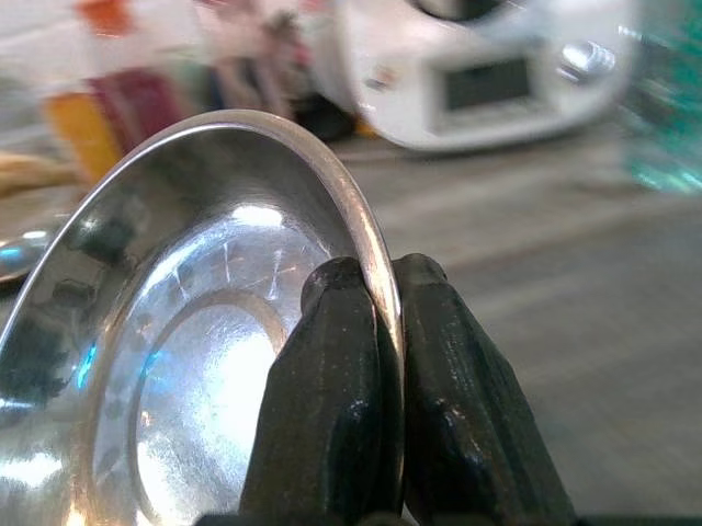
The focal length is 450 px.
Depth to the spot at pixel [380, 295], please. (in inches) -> Approximately 3.0 in.
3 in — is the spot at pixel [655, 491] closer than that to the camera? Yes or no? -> No
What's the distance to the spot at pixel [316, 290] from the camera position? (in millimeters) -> It's roughly 80 mm from the lens.
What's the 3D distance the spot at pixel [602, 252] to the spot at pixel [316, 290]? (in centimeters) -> Around 25.7 cm.
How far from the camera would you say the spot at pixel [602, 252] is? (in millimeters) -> Looks like 278 mm.
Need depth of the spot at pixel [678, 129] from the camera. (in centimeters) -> I'd say 30.4 cm.
